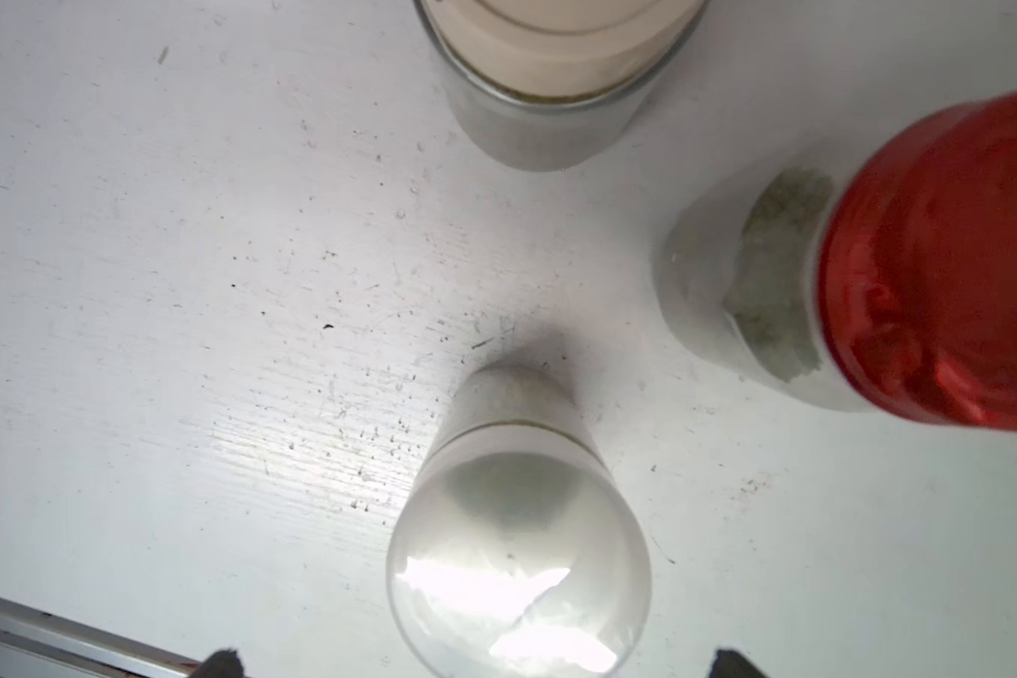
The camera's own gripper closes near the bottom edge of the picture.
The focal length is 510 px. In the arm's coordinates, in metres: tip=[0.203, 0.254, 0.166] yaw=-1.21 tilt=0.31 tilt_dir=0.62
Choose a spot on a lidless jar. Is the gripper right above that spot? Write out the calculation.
Lidless jar: at (516, 567)
Where the gripper would land: (482, 605)
Gap right in the image ~ 0.008 m
Gap up in the image ~ 0.009 m
Image right, in the arm's axes = (cos(yaw), sin(yaw)) = (cos(-1.21), sin(-1.21)) = (0.353, -0.936)
Image up, in the arm's axes = (-sin(yaw), cos(yaw)) = (0.936, 0.353)
Move = gap right * image right + gap up * image up = 0.008 * (0.353, -0.936) + 0.009 * (0.936, 0.353) = (0.011, -0.004) m
New position = tip + move = (0.203, 0.254) + (0.011, -0.004) = (0.214, 0.250) m
Distance to move = sqrt(0.011**2 + (-0.004)**2) = 0.012 m
Lined up (within 0.02 m)? 0.012 < 0.02, so yes
